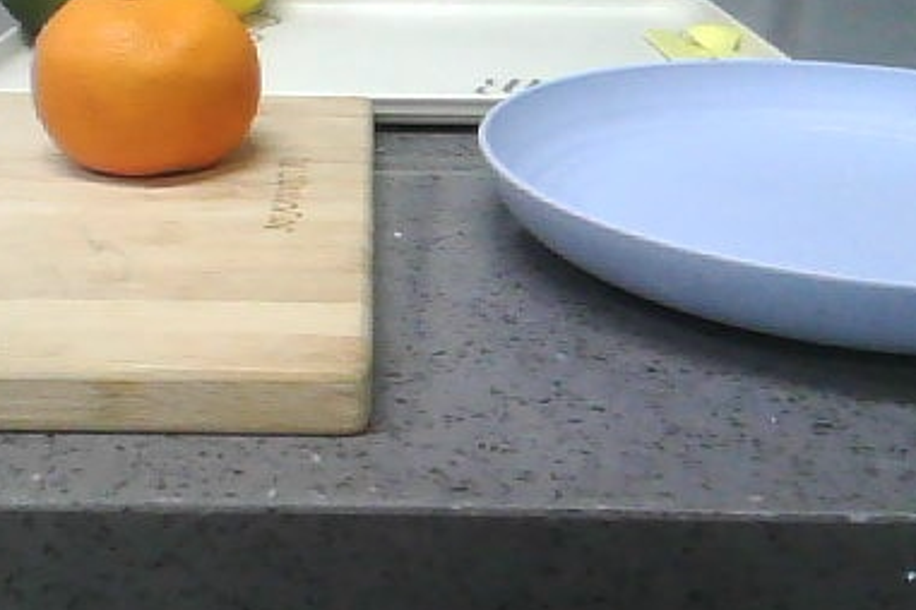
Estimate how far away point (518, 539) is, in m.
0.24
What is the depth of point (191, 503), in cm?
24.5
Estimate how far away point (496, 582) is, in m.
0.25
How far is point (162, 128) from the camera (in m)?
0.36
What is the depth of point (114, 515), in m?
0.24
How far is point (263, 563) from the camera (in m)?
0.25
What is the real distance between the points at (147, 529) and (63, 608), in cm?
2.8
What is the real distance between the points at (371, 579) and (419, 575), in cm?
1.0
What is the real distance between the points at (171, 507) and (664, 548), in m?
0.10
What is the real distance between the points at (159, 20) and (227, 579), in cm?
19.0
